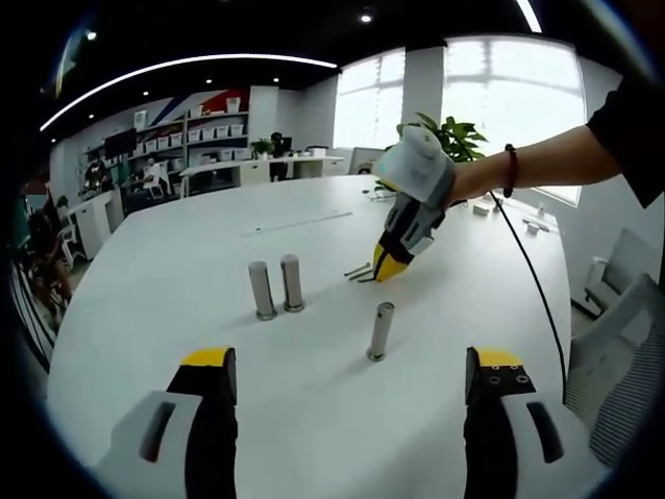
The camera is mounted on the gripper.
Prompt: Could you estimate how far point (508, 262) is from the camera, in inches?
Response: About 14.6 inches from the camera.

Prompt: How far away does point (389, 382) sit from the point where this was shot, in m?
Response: 0.165 metres.

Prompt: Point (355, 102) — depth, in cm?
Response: Close to 342.7 centimetres.

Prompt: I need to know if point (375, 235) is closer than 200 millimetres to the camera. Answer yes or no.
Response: No.

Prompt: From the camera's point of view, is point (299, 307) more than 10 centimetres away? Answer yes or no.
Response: Yes.

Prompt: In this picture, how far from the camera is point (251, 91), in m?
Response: Roughly 4.120 metres from the viewpoint.

